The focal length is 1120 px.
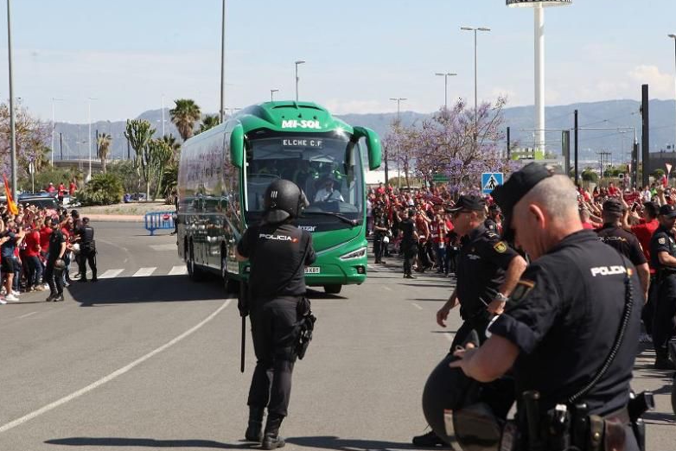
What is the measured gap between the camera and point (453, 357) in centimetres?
419

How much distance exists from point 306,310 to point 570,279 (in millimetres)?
4979

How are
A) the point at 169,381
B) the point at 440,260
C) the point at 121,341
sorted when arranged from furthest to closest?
the point at 440,260 > the point at 121,341 > the point at 169,381

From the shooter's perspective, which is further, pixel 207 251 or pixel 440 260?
pixel 440 260

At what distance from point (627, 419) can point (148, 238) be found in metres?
55.5

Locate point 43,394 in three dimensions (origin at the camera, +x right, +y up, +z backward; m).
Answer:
(-2.92, -1.68, -11.09)

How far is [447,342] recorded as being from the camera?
611 inches

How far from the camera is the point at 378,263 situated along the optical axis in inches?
1545

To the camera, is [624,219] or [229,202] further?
[229,202]

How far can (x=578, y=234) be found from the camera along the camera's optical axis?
155 inches

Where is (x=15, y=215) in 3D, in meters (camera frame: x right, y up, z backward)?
(-8.00, 0.25, -27.79)

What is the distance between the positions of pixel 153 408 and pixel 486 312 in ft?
12.0

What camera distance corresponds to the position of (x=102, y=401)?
10616 mm

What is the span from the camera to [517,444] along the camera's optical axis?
3.87 metres

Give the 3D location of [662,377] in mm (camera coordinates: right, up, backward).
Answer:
(3509, -1650, -12208)

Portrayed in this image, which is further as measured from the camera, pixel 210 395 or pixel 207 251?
pixel 207 251

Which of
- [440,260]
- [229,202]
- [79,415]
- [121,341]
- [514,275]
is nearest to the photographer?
[514,275]

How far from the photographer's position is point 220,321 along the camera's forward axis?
61.1ft

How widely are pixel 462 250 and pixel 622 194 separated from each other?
16.8m

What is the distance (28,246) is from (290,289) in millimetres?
19761

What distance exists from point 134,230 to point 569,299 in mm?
63828

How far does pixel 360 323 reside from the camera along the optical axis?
18179mm

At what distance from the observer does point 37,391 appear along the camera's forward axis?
11272 mm
